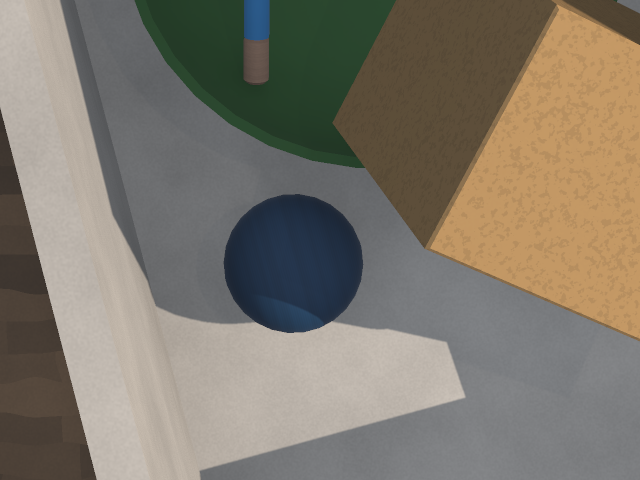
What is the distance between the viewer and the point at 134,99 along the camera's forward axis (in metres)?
0.619

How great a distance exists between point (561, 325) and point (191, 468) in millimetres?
119

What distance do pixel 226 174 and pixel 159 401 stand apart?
0.109m

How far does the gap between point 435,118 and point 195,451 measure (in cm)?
15.4

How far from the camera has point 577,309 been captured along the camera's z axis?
19.32 inches

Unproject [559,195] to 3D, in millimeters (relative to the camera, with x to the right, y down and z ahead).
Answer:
(55, -10, 479)

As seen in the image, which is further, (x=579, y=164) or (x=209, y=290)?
(x=209, y=290)

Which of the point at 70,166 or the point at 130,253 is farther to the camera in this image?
the point at 130,253

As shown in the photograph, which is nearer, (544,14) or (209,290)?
(544,14)

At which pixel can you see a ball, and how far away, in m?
(293,263), 0.574 m

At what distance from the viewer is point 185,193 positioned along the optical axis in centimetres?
61.6

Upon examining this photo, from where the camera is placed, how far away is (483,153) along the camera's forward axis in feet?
1.546

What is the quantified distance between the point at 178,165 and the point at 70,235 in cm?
17.2

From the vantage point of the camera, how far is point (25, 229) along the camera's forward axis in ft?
2.025

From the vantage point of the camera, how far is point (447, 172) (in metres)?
0.482

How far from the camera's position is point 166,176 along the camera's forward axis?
617mm

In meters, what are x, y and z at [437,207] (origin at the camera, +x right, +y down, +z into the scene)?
(0.027, -0.008, 0.480)

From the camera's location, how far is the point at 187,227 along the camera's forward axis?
615mm
